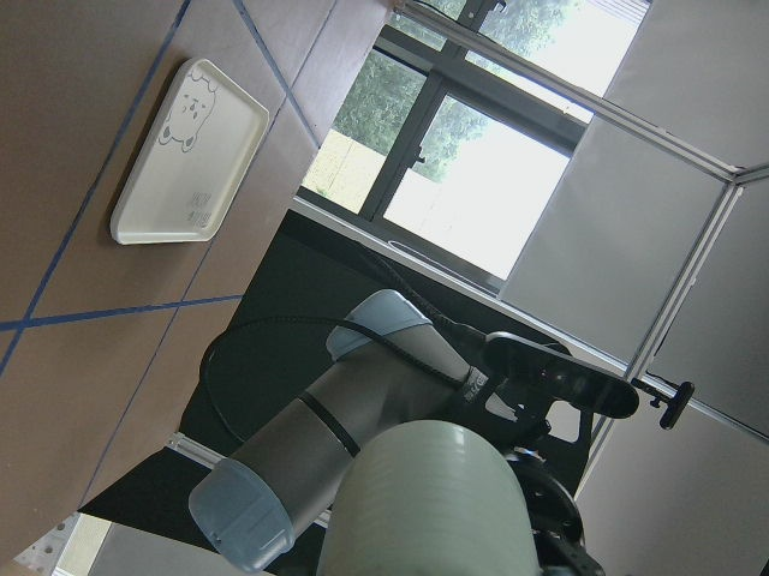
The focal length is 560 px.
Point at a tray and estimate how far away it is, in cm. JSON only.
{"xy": [209, 126], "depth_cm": 70.6}
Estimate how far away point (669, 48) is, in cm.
213.4
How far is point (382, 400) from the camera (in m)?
0.45
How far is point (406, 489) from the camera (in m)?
0.26
